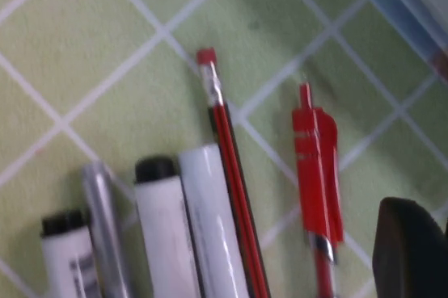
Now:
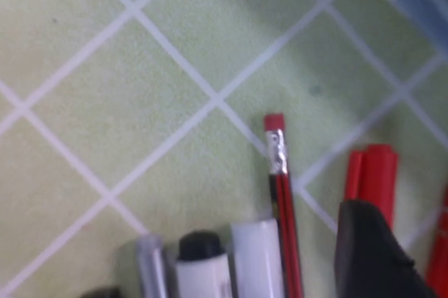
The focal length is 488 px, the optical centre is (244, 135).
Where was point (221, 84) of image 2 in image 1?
[167, 18]
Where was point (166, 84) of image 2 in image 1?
[114, 16]
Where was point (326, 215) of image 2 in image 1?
[265, 143]
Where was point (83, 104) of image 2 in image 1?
[34, 34]
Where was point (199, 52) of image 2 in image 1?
out of view
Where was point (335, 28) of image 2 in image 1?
out of view
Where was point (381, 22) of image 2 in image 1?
out of view
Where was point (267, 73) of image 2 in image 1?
[210, 8]
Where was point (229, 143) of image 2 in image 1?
[175, 74]
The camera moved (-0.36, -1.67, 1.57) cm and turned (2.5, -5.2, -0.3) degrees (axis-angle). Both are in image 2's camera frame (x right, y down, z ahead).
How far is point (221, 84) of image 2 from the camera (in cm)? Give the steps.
Match in image 1: (167, 18)
Lens distortion: small
With the camera's turn undone = (167, 18) rotated by (-2.5, 5.2, 0.3) degrees = (213, 41)
Disparity in y = 41 - 84 = -43 px
Pixels from centre = 41 - 135 = -94 px
Depth = (focal length * move down - pixels from centre * move ahead) / disparity = (488 * (-1.67) - (-94) * 1.57) / (-43) = (-814.96 - (-147.58)) / (-43) = -667.38 / (-43) = 15.5 cm
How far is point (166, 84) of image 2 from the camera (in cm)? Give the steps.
Match in image 1: (114, 16)
Lens distortion: small
With the camera's turn undone = (114, 16) rotated by (-2.5, 5.2, 0.3) degrees = (162, 40)
Disparity in y = 40 - 84 = -44 px
Pixels from centre = 40 - 135 = -95 px
Depth = (focal length * move down - pixels from centre * move ahead) / disparity = (488 * (-1.67) - (-95) * 1.57) / (-44) = (-814.96 - (-149.15)) / (-44) = -665.81 / (-44) = 15.1 cm
